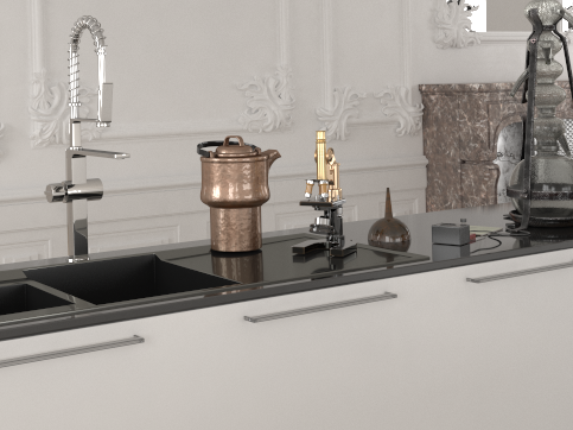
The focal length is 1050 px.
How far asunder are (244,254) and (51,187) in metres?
0.49

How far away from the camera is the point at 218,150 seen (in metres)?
2.59

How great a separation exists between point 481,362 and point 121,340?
957 mm

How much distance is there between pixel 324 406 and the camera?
2.27 meters

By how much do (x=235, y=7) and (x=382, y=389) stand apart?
11.4ft

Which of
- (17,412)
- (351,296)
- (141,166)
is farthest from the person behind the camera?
(141,166)

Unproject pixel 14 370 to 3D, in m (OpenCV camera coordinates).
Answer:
(-0.47, 0.27, 1.86)

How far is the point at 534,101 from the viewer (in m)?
2.84

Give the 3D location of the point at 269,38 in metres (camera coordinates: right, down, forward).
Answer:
(-0.09, -0.95, 5.62)

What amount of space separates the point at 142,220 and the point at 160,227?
0.37 feet

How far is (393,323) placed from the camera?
236 cm

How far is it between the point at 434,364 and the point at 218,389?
0.57m

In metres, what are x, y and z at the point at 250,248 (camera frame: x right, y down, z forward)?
(-0.09, 0.08, 2.60)

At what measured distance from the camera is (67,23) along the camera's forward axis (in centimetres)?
493

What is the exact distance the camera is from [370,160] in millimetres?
6078

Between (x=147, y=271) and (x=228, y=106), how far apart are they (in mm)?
3022

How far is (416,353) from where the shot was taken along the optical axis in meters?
2.41

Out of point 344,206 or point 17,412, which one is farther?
point 344,206

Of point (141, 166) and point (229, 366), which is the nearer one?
point (229, 366)

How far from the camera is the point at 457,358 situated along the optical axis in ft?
8.15

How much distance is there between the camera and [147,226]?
5286mm

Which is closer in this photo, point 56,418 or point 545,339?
point 56,418

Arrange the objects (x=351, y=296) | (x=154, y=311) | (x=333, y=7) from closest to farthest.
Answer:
(x=154, y=311)
(x=351, y=296)
(x=333, y=7)
